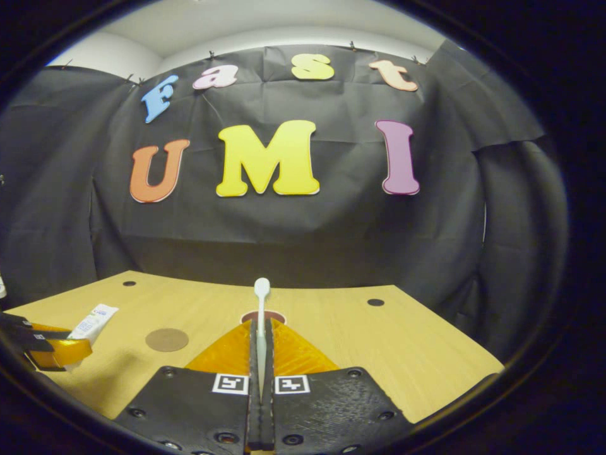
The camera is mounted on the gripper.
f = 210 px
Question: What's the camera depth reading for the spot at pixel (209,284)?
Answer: Approx. 64.6 centimetres

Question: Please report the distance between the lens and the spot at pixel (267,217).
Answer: Approx. 65.0 centimetres

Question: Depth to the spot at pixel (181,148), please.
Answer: Approx. 65.6 centimetres

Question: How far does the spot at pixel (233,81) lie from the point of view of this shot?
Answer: Approx. 65.5 centimetres

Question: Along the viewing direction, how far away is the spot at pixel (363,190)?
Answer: Approx. 62.6 centimetres

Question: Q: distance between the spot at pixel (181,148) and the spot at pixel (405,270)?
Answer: Approx. 102.3 centimetres

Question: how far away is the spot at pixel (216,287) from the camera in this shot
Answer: Approx. 63.2 centimetres

